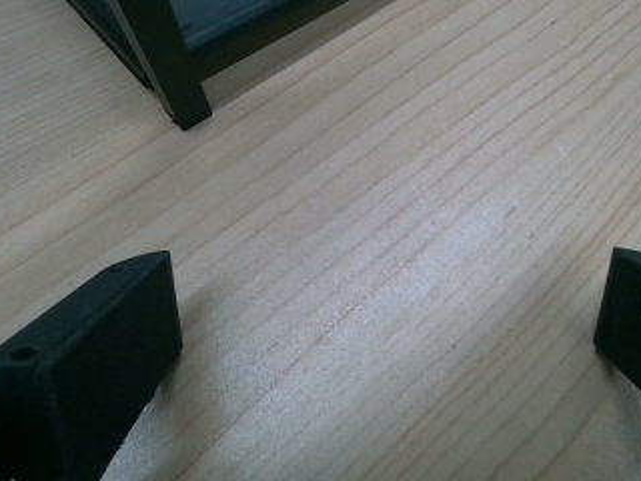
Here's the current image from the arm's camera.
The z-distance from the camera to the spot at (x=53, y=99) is 6 centimeters.
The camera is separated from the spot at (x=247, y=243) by 5 centimeters.
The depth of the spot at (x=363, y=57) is 7 centimeters.
